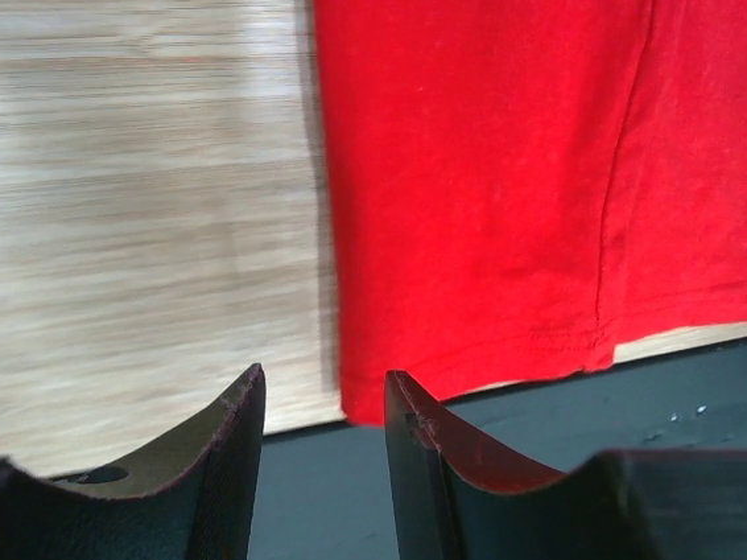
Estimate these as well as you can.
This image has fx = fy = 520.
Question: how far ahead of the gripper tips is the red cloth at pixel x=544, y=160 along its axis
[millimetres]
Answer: 72

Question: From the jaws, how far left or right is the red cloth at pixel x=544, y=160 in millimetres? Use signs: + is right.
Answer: 74

